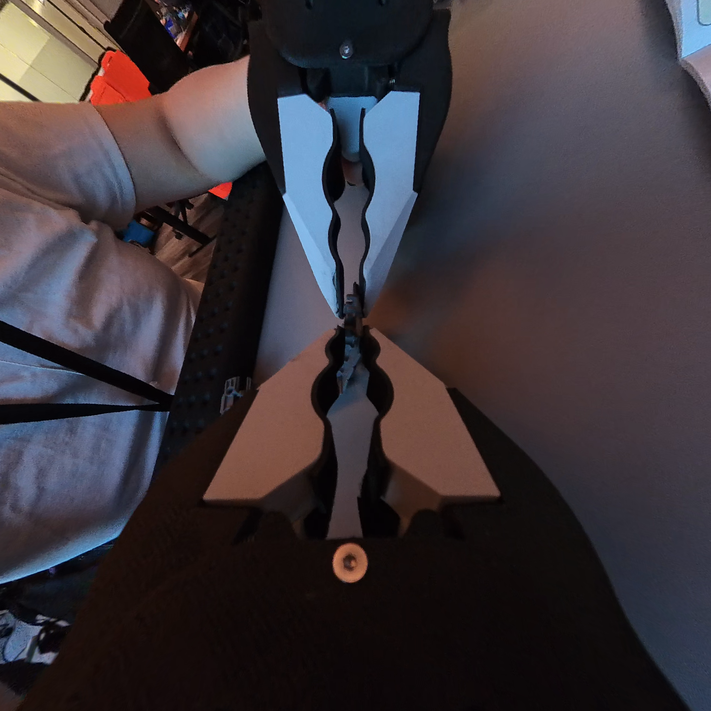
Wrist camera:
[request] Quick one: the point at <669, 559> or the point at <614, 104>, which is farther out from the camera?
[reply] The point at <614, 104>
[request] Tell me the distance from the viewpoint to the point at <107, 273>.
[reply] 30.0 cm
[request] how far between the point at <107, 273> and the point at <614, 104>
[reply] 40.3 cm
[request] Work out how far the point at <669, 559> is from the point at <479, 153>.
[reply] 20.0 cm
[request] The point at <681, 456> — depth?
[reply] 9.1 cm
